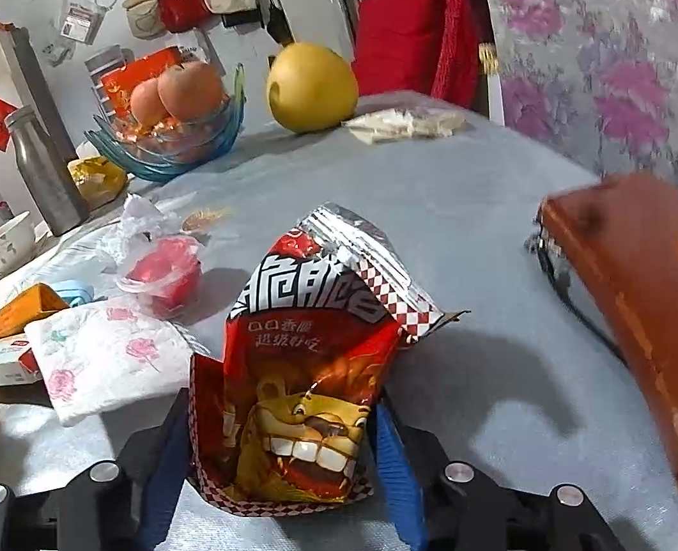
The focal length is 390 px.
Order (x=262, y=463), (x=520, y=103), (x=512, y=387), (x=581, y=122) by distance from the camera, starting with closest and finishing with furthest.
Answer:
(x=262, y=463)
(x=512, y=387)
(x=581, y=122)
(x=520, y=103)

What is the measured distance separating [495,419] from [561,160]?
25.5 cm

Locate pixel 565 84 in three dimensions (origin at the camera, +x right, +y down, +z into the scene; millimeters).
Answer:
(308, -252, 413)

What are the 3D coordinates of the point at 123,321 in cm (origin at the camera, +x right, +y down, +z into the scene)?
(-12.0, 2.5, 19.4)

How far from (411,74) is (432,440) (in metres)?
0.860

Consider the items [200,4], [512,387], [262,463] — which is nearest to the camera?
[262,463]

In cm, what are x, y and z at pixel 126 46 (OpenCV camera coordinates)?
(-124.8, -145.5, 186.8)

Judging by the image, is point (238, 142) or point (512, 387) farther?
point (238, 142)

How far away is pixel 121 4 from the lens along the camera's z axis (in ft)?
5.631

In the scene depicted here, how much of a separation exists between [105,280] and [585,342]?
1.119 feet

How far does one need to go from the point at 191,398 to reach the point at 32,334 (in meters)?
0.144

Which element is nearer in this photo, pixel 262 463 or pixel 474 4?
pixel 262 463

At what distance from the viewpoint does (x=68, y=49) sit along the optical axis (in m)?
1.772

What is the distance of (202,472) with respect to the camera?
10.1 cm

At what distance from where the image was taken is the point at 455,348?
15.6cm

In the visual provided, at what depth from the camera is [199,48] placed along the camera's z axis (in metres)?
1.950

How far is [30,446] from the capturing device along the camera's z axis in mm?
149

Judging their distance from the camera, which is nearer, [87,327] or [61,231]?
[87,327]

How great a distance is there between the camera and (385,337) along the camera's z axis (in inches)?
4.37

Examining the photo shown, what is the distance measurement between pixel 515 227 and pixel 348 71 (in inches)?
15.01

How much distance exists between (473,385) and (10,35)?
9.425 ft

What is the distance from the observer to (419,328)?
0.324 feet

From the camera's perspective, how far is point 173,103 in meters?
0.423
